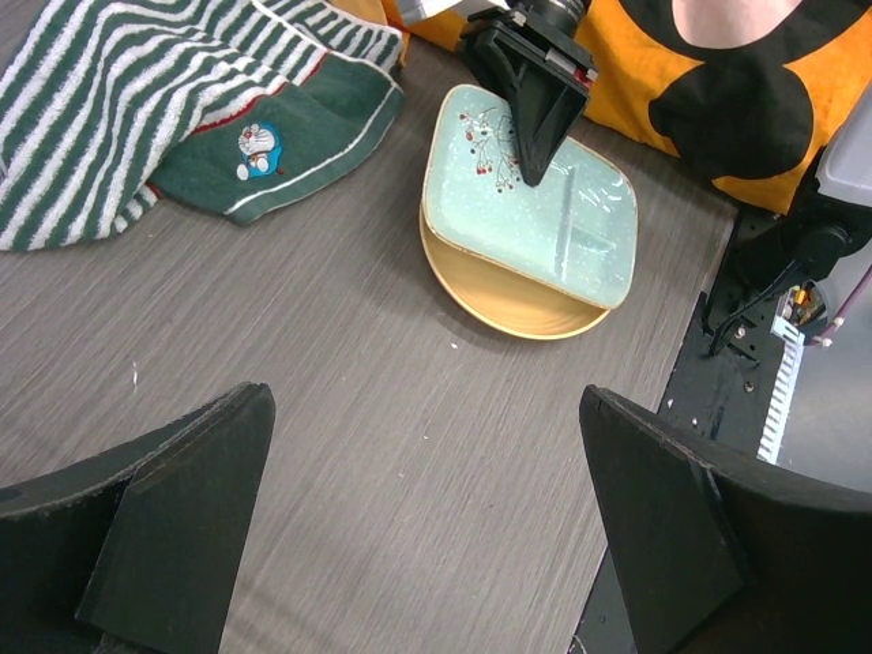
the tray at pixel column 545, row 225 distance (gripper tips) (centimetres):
32.9
